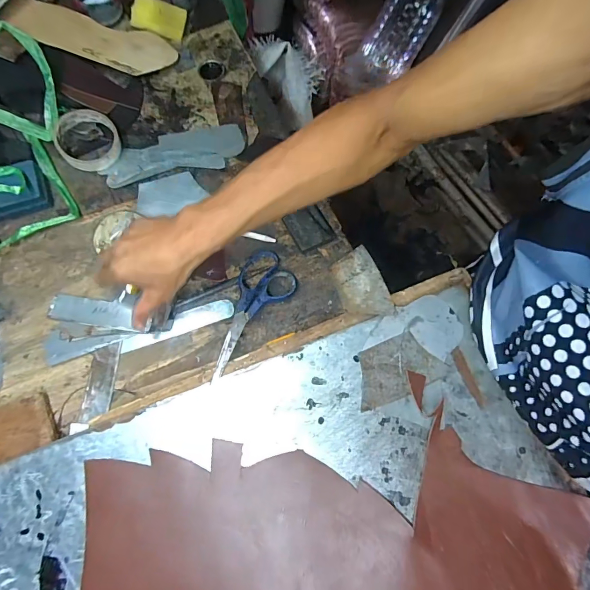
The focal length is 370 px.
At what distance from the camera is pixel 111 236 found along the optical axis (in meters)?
0.484

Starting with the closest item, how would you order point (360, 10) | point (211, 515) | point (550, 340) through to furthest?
point (550, 340) → point (211, 515) → point (360, 10)

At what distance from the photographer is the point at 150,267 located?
1.247 feet

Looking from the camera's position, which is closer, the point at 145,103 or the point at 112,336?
the point at 112,336

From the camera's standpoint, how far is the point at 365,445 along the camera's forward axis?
1.411ft

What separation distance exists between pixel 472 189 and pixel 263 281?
4.264 ft

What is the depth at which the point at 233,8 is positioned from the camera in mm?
655

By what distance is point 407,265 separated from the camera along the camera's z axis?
59.62 inches

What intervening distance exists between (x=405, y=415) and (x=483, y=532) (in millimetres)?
142

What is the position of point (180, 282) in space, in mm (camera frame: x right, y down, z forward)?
(-124, -13, 401)

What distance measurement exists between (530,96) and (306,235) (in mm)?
296

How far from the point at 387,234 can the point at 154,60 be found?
112.4cm

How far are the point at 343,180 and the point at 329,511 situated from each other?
355mm

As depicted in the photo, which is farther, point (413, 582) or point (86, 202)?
point (86, 202)

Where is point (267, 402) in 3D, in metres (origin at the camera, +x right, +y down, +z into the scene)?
(-0.033, 0.126, 0.439)

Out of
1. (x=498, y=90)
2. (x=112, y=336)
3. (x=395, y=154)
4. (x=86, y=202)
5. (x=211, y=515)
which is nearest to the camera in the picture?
(x=498, y=90)

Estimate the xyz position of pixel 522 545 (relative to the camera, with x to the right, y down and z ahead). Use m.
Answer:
(0.243, 0.267, 0.403)

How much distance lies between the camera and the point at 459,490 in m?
0.420

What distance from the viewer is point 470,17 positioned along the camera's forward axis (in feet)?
4.245

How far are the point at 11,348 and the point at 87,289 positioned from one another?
11.3cm

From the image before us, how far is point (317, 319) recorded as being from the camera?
0.491m

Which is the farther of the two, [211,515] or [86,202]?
[86,202]

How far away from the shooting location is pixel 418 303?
0.464 metres
